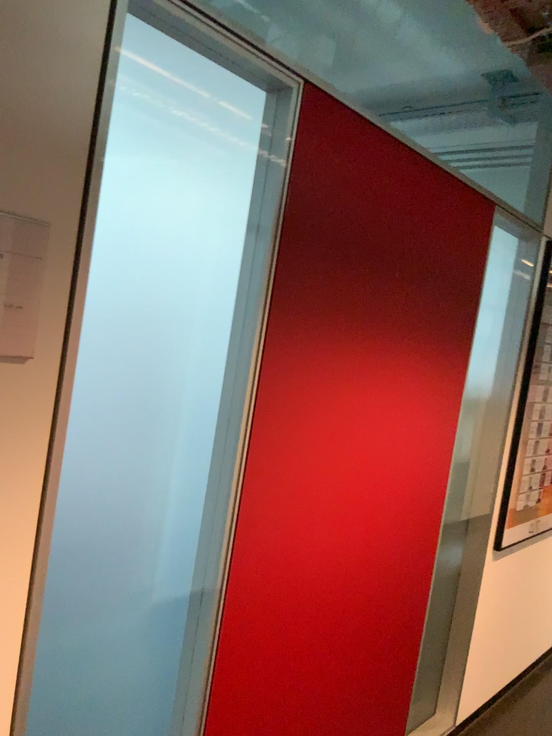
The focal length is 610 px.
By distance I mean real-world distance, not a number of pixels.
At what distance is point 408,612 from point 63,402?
1.56 metres

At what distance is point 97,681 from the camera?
128 cm

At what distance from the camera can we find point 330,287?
1.54 metres

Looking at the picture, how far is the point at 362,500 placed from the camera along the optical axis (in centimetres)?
179

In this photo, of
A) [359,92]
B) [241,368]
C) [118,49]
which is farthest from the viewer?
[359,92]

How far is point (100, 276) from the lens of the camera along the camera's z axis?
3.79 feet

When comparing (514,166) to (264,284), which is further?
(514,166)

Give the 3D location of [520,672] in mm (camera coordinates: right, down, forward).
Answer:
(1268, 1616, 3176)

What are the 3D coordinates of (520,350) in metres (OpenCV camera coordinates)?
(1.00, -0.04, 2.49)

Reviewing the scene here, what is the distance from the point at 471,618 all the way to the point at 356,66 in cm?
264

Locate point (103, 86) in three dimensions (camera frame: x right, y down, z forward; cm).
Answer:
(-28, -45, 100)

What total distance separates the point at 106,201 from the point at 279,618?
3.61 ft

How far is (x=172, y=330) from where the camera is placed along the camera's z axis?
1.32m

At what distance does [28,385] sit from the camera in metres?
0.99

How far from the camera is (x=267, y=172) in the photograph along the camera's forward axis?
1.38 meters

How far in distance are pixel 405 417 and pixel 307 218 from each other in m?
0.77

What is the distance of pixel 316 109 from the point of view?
141cm

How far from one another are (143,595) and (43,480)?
475mm

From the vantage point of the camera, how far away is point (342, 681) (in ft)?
6.05

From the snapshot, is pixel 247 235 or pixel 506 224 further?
pixel 506 224

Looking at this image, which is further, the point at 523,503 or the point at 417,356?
the point at 523,503

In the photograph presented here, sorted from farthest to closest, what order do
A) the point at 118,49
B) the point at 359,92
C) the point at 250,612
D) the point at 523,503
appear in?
the point at 359,92, the point at 523,503, the point at 250,612, the point at 118,49

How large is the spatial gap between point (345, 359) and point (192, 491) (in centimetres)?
53
